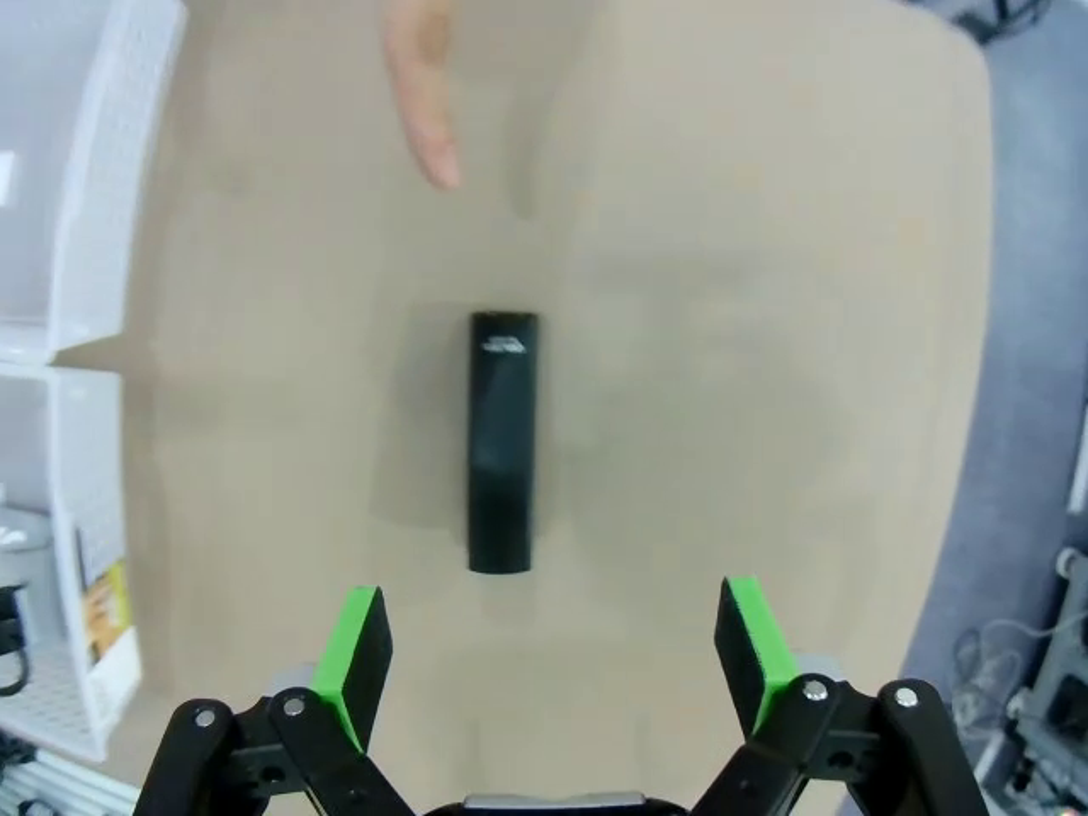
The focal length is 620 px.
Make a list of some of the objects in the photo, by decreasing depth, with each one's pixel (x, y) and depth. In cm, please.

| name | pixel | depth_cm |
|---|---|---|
| white plastic basket | [84, 82] | 24.8 |
| white plastic basket | [60, 429] | 21.2 |

